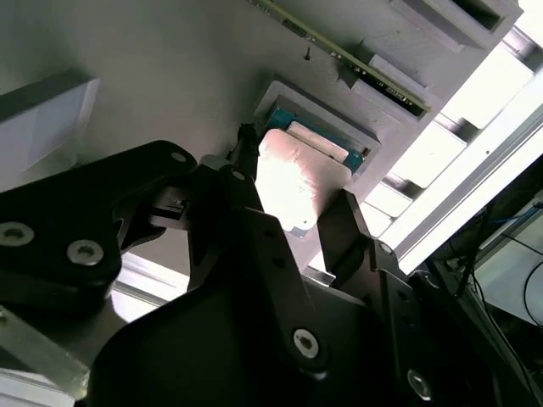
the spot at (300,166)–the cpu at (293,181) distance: 0.3 in
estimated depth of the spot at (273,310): 2.7 in
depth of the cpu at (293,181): 5.9 in
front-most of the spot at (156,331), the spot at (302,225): the spot at (156,331)
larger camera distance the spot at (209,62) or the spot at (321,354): the spot at (209,62)
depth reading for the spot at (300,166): 5.7 in
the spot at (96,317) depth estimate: 2.6 in
